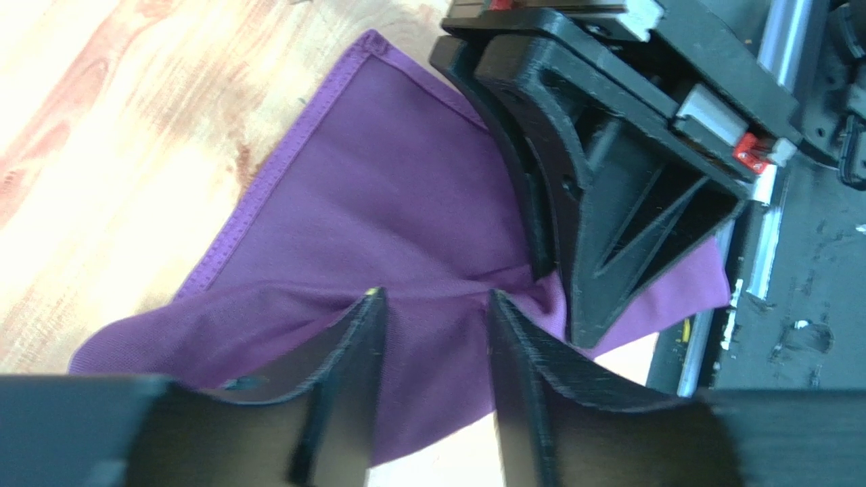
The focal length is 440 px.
(1) Check whether the end effector's approach axis comes within 10 millimeters of the purple napkin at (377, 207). (Y/N)
Solution: N.
(2) fingertips to the purple napkin, forward component along the gripper's axis only?
Solution: Approximately 49 millimeters.
